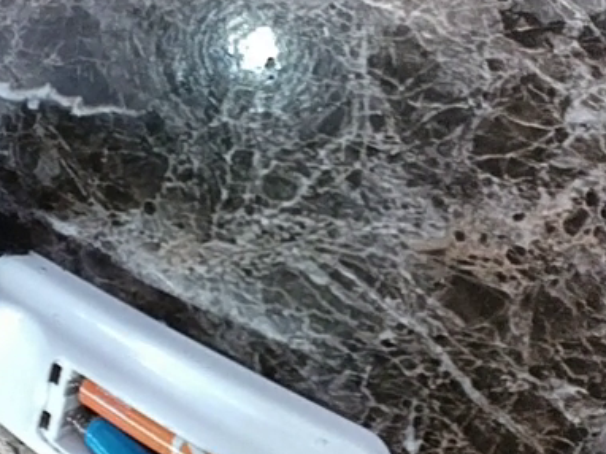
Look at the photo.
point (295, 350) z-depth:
0.117 metres
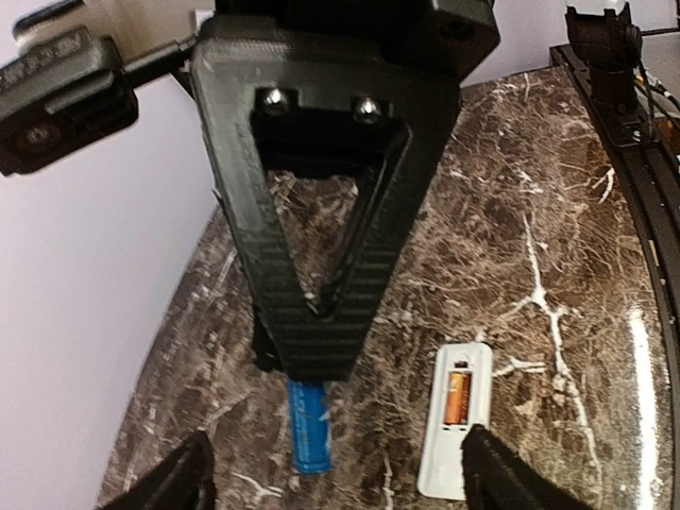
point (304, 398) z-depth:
0.083 metres
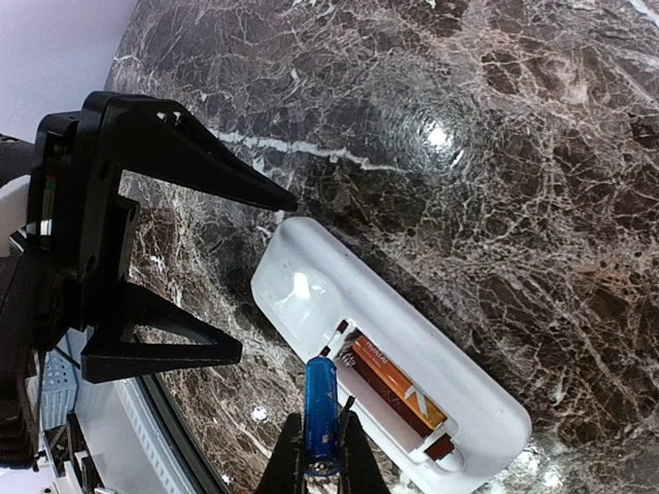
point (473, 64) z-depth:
0.113 metres
